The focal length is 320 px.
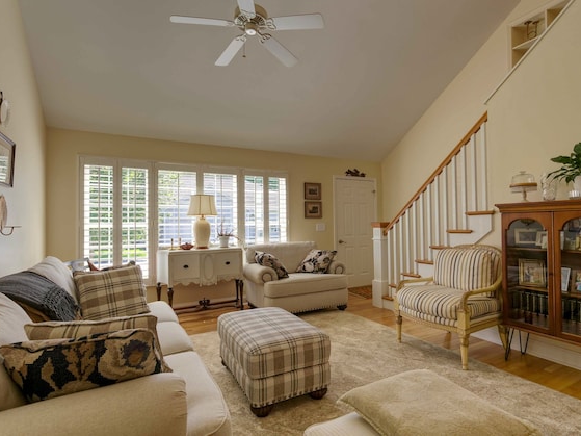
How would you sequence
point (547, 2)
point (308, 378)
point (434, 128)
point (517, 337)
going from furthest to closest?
point (434, 128) > point (547, 2) > point (517, 337) > point (308, 378)

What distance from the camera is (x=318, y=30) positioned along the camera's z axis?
3.44 m

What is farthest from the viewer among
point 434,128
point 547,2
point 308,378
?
point 434,128

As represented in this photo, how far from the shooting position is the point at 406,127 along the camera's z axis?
211 inches

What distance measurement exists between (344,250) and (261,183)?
6.29 ft

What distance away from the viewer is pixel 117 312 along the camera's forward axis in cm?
240

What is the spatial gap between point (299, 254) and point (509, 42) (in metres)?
3.85

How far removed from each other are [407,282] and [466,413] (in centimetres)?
227

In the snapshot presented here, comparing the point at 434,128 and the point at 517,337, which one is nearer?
the point at 517,337

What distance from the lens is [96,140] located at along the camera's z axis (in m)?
4.16

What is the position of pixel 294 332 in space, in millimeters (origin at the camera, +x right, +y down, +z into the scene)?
(31, 760, 2161)

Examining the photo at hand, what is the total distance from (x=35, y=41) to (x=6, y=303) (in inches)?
111

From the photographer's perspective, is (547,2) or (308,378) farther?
(547,2)

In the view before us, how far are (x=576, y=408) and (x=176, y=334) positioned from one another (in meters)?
2.52

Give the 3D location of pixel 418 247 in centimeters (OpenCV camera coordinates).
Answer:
(159, 36, 397)

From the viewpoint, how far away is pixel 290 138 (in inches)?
199

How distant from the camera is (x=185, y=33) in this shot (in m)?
3.20

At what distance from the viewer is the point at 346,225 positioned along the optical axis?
19.0ft

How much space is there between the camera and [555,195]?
259 cm

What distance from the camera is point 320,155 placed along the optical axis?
18.4 ft

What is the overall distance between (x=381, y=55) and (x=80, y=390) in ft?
14.0

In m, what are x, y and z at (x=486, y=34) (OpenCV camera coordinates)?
(2.54, -2.37, 4.08)

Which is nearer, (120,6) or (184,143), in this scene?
(120,6)
